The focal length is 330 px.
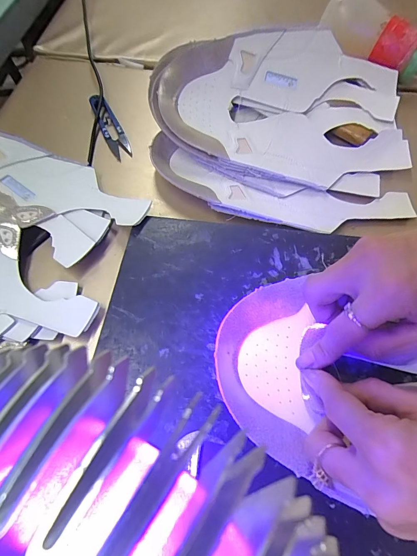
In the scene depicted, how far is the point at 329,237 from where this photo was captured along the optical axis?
284mm

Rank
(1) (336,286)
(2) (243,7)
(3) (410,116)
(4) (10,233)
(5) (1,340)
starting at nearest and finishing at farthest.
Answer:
1. (1) (336,286)
2. (5) (1,340)
3. (4) (10,233)
4. (3) (410,116)
5. (2) (243,7)

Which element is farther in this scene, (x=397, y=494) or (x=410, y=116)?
(x=410, y=116)

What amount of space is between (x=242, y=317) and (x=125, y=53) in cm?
39.7

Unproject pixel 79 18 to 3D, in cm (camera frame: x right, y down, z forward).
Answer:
(-18.1, -36.5, 46.3)

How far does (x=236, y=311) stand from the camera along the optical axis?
0.232m

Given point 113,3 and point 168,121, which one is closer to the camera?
point 168,121

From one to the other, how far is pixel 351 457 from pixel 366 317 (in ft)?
0.243

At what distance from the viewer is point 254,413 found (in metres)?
0.211

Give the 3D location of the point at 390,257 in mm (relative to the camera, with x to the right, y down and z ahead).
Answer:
(105, -12, 189)

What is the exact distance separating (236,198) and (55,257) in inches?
6.74

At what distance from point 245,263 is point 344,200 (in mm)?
132

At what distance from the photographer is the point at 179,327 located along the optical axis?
0.247 m

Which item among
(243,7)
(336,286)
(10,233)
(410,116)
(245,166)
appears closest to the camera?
(336,286)

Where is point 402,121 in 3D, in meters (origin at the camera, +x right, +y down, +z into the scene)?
(0.221, -0.178, 0.376)

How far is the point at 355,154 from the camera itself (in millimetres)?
346

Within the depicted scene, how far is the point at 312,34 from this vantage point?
350mm

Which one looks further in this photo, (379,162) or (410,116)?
(410,116)

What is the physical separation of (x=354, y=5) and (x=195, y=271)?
35.7cm

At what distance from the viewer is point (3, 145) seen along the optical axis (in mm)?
322

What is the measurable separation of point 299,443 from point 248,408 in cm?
3.6

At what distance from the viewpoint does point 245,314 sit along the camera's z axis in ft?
0.773

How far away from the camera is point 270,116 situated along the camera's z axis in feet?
1.163
